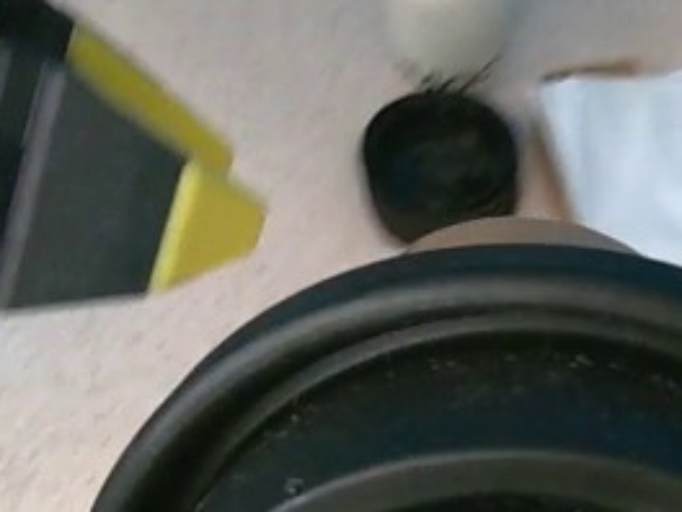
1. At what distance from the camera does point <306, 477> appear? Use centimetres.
7.6
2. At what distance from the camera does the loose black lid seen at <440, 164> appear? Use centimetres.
58.1
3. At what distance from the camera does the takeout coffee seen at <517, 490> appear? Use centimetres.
7.2
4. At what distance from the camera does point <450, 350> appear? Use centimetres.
8.5
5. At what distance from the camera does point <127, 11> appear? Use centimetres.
70.1
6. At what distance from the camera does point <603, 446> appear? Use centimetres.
7.2
